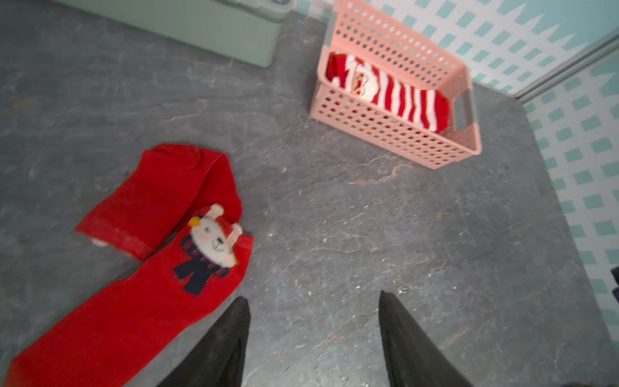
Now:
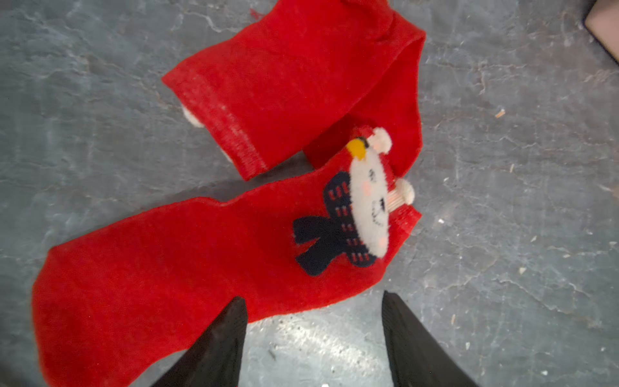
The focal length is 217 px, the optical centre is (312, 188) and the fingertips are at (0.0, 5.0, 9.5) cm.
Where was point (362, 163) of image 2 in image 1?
[199, 226]
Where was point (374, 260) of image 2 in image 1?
[228, 270]
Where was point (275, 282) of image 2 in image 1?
[175, 308]
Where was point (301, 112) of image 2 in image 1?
[164, 214]
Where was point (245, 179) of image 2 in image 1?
[141, 261]
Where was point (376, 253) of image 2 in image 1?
[227, 266]
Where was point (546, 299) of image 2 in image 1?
[343, 249]
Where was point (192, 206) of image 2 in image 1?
[112, 288]
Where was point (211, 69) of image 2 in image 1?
[106, 213]
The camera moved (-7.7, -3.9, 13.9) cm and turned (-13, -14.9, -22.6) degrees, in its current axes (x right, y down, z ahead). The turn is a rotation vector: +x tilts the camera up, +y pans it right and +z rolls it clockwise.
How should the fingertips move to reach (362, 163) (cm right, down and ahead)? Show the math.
Same point in image 1: (199, 226)
Lens distortion: small
Without the rotation = (199, 226) rotated by (13, 14.9, 22.6) degrees = (266, 144)
Disparity in x = 266 - 362 = -96 px
Pixels from centre = 266 - 312 = -46 px
Depth = (focal length * move right - pixels from centre * move ahead) / disparity = (217 * (-7.7) - (-46) * 13.9) / (-96) = (-1670.9 - (-639.4)) / (-96) = -1031.5 / (-96) = 10.7 cm
Right of the camera = (x - centre x) * depth / focal length = (362 - 312) * 10.7 / 217 = 2.5 cm
Down from the camera = (y - centre y) * depth / focal length = (163 - 188) * 10.7 / 217 = -1.2 cm
From the fingertips = (right, down, depth) - fingertips = (2.5, -1.2, 10.7) - (0.0, 5.0, 9.5) = (2.5, -6.2, 1.2) cm
Is that point where the fingertips would close? no
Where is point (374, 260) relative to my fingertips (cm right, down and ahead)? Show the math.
Same point in image 1: (228, 270)
Lens distortion: small
Without the rotation = (228, 270) rotated by (13, 14.9, 22.6) degrees = (276, 191)
Disparity in x = 276 - 374 = -98 px
Pixels from centre = 276 - 312 = -36 px
Depth = (focal length * move right - pixels from centre * move ahead) / disparity = (217 * (-7.7) - (-36) * 13.9) / (-98) = (-1670.9 - (-500.4)) / (-98) = -1170.5 / (-98) = 11.9 cm
Right of the camera ≈ 3.4 cm
Down from the camera ≈ 3.7 cm
From the fingertips = (right, down, depth) - fingertips = (3.4, 3.7, 11.9) - (0.0, 5.0, 9.5) = (3.4, -1.3, 2.4) cm
Is that point where the fingertips would close? no
